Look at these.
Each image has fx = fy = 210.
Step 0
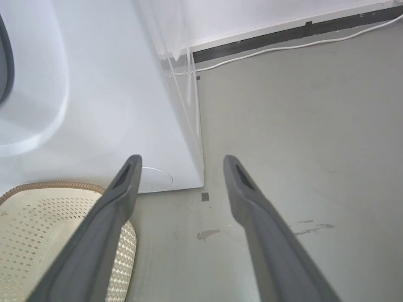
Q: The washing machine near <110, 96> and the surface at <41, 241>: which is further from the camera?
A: the surface at <41, 241>
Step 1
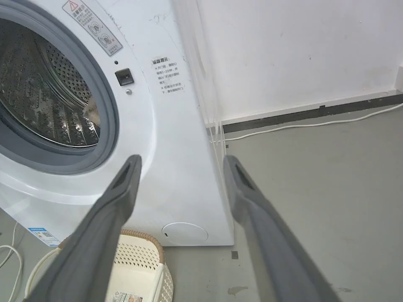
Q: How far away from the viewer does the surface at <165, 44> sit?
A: 9.5 inches
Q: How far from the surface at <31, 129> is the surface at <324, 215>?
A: 30.9 inches
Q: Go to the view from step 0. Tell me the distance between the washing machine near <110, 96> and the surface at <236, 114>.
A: 16.4 inches
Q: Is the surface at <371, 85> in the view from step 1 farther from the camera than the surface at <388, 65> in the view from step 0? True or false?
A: true
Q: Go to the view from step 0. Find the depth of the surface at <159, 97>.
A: 9.6 inches
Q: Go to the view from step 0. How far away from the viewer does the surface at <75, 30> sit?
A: 6.8 inches
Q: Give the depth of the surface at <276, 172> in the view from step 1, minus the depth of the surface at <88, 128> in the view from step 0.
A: 17.5 inches
